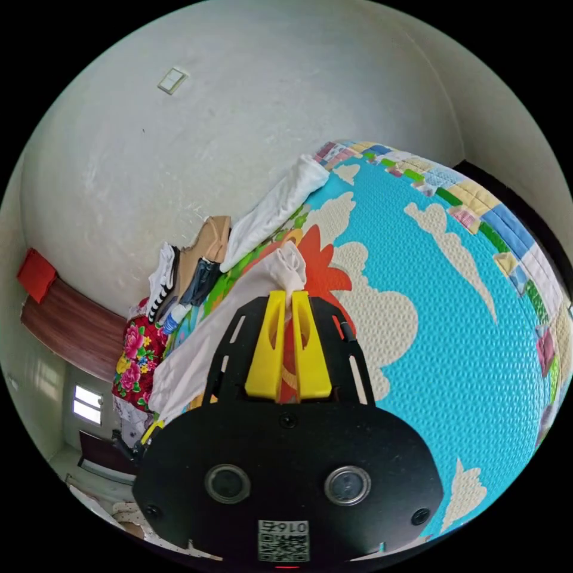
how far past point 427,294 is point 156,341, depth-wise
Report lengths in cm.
87.7
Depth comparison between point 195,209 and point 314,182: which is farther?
point 195,209
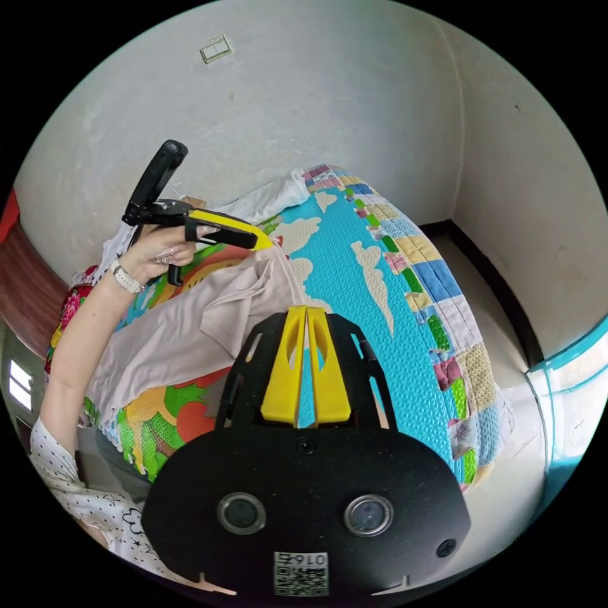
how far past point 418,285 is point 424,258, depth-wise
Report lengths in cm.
5.8
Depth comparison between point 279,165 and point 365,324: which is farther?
point 279,165
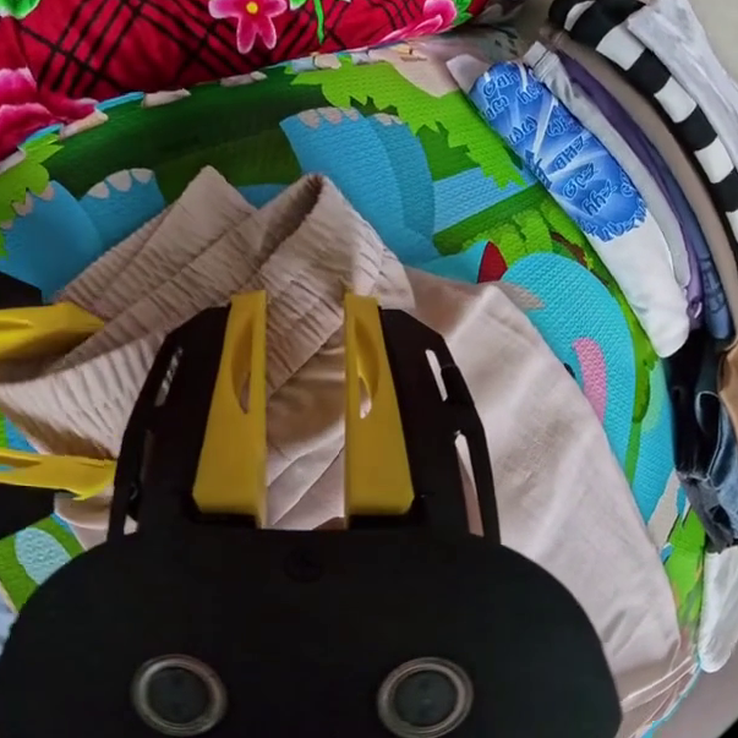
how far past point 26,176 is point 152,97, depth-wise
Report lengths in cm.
4.6
